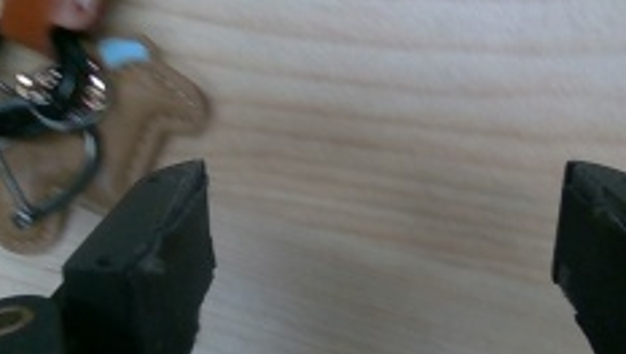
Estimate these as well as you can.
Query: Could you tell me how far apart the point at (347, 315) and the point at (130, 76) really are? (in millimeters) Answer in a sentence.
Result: The direct distance between the point at (347, 315) and the point at (130, 76) works out to 73mm.
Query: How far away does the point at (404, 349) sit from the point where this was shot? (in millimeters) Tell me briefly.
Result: The camera depth at the point at (404, 349) is 140mm.
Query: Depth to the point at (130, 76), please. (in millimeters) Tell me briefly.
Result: The depth of the point at (130, 76) is 125mm.
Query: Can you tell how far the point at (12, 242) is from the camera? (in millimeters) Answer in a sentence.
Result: Relative to the camera, the point at (12, 242) sits at a depth of 134mm.
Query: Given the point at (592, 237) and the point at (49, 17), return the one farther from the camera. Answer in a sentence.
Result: Of the point at (592, 237) and the point at (49, 17), the one with the larger depth is the point at (49, 17).
